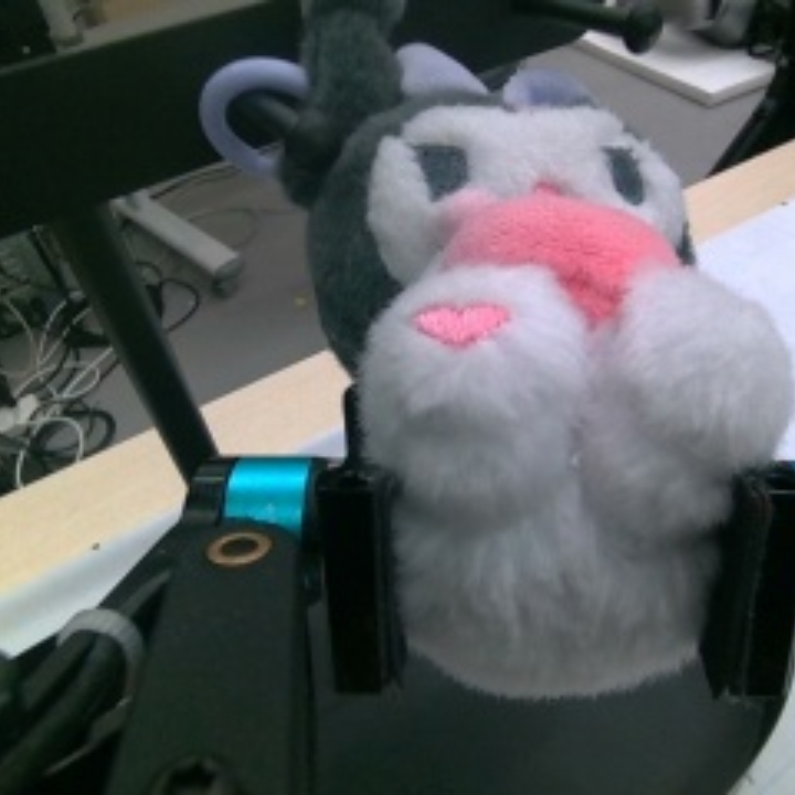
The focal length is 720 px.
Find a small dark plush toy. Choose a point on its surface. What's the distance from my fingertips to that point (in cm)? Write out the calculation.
Where the fingertips would meet: at (528, 444), depth ≈ 11.4 cm
Small dark plush toy: at (568, 369), depth ≈ 7.4 cm
Ahead = object depth - fingertip depth = 7.4 - 11.4 = -4.0 cm
Right of the fingertips ≈ 0.1 cm
Down from the fingertips ≈ -1.0 cm
Straight-line distance = sqrt(ahead^2 + right^2 + down^2) = sqrt((-4.0)^2 + 0.1^2 + (-1.0)^2) = 4.1 cm
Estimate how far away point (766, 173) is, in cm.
47.9
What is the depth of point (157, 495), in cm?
32.2
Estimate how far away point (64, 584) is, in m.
0.276
